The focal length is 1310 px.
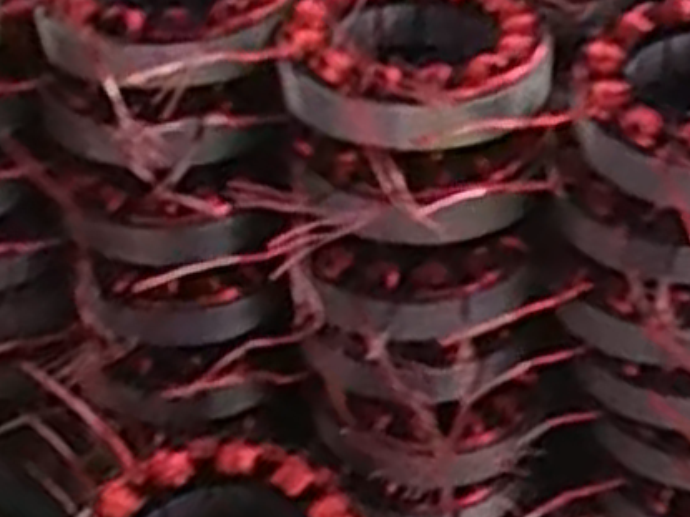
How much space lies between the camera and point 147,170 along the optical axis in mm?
413

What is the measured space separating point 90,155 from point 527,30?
155 millimetres

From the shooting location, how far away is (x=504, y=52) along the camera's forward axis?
1.316 ft

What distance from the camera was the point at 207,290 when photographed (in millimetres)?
463

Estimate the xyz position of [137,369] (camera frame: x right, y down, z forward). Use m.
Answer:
(-0.074, 0.040, 0.488)

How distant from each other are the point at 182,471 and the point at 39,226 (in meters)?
0.140

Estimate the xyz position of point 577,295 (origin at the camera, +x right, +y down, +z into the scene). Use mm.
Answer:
(75, 12, 418)

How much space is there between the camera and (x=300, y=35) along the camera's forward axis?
1.352 feet

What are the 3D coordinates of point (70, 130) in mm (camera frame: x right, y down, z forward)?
(-93, -44, 460)

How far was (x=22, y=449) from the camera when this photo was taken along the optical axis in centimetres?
52.4

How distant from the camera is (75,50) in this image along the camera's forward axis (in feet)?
1.441

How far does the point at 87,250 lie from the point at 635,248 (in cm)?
18.9

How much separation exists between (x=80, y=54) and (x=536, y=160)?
15.4 cm

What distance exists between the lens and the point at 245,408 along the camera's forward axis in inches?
19.64

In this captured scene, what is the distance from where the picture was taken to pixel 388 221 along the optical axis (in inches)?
15.75

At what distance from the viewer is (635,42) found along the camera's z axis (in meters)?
0.405
